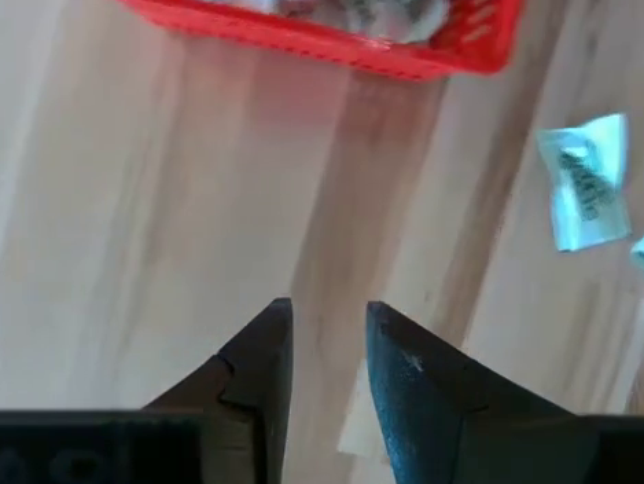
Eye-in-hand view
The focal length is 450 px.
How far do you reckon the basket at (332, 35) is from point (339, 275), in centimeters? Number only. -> 10.5
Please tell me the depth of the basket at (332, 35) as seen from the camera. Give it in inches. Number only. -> 6.2
